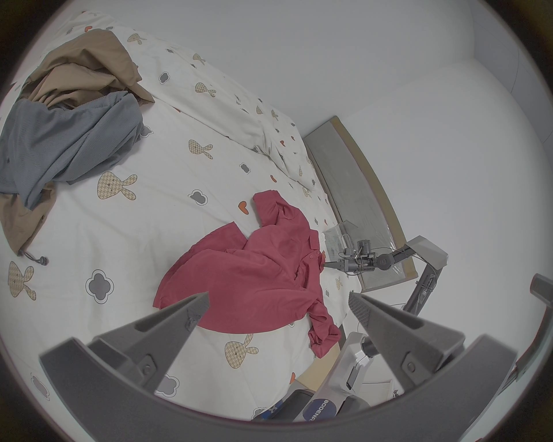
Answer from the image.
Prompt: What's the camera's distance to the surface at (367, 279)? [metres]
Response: 0.962 m

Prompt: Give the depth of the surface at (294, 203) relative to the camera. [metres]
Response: 0.681 m

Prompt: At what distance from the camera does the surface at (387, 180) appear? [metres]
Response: 1.013 m

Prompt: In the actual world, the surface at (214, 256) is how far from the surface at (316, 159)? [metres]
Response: 1.306 m

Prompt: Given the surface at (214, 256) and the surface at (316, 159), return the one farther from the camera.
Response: the surface at (316, 159)

